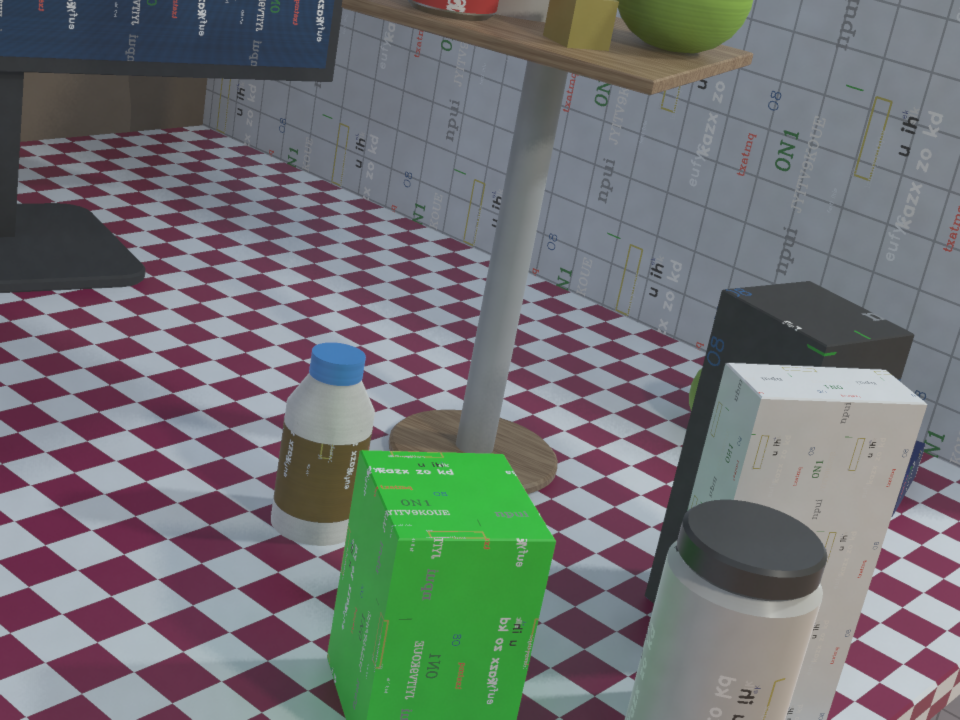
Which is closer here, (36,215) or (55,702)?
(55,702)

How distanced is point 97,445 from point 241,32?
430 mm

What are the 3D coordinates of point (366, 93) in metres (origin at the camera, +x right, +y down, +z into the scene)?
(-0.110, -0.257, 1.436)

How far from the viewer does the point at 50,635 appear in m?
0.73

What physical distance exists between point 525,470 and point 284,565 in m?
0.20

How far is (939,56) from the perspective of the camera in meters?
1.06

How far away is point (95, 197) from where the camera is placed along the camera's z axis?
4.361 ft

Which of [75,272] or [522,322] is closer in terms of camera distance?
[75,272]

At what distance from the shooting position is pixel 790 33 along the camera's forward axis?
113.2cm

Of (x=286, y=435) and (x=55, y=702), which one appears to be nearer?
(x=55, y=702)

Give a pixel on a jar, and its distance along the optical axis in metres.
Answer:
(730, 616), 0.620 metres

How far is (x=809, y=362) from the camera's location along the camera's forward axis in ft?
2.43

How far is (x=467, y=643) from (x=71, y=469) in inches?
12.71

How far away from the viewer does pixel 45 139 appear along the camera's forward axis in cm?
146.1

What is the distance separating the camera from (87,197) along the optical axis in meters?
1.33

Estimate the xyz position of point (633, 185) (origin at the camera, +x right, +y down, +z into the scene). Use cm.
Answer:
(12.9, -14.7, 125.3)

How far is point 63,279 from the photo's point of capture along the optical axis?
44.03 inches

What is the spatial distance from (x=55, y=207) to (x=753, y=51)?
591 millimetres
